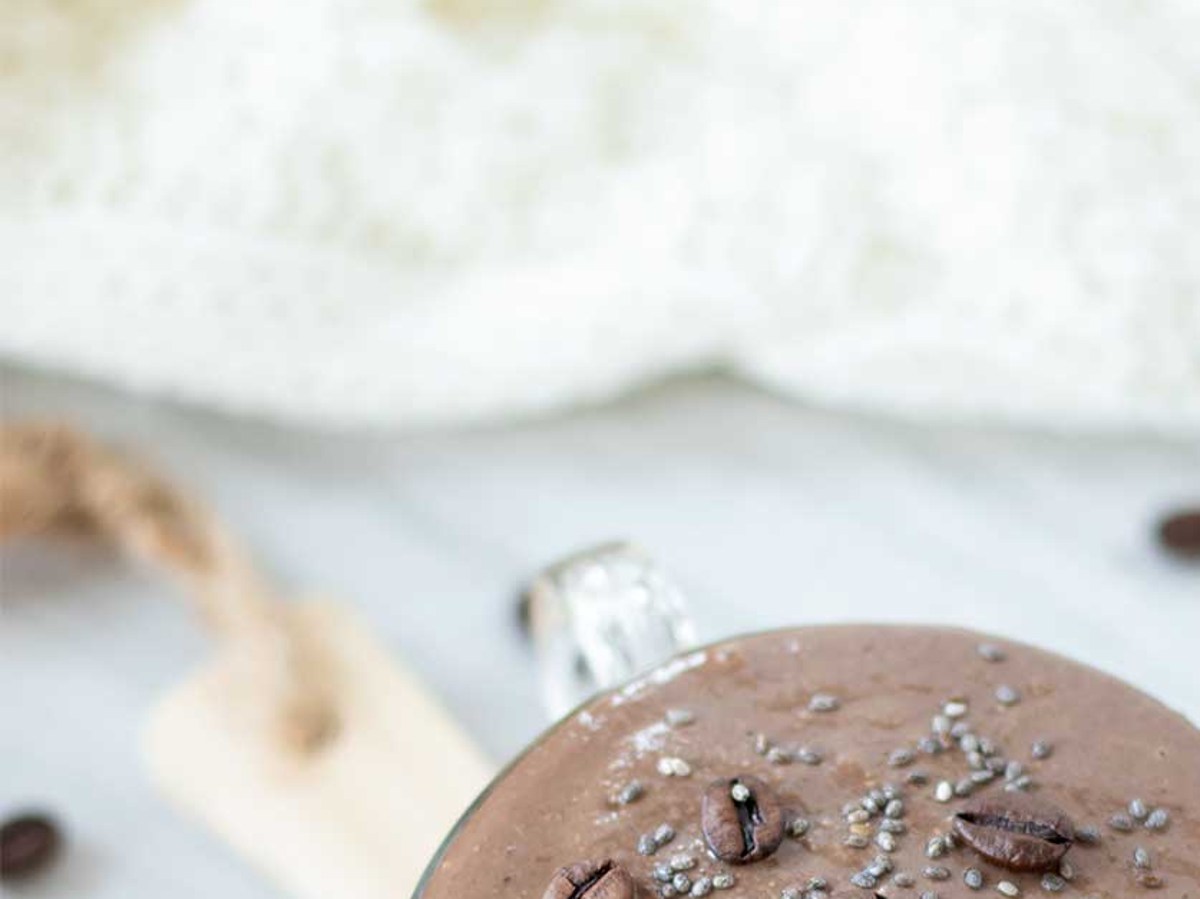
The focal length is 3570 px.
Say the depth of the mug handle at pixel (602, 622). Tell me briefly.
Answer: Estimated at 421 mm.
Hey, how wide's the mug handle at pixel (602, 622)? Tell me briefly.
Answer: The mug handle at pixel (602, 622): about 16 mm.
